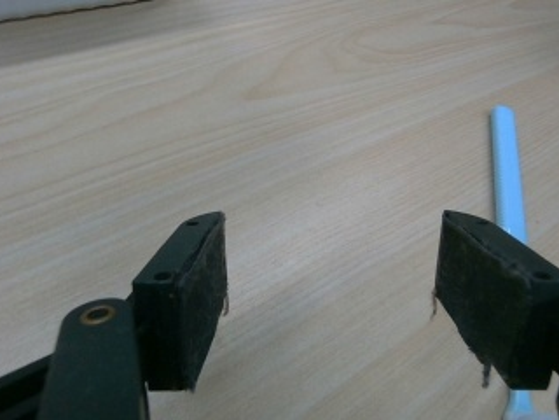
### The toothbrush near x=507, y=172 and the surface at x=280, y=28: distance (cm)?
Approx. 15.4 centimeters

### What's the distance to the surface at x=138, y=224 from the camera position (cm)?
Approx. 15.0 centimeters

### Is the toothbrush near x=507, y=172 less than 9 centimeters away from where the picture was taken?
No

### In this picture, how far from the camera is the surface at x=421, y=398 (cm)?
Approx. 12.8 centimeters

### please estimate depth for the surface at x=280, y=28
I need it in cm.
Approx. 23.2 centimeters

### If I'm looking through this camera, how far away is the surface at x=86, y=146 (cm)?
Approx. 16.7 centimeters

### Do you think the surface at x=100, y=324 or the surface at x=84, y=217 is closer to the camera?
The surface at x=100, y=324

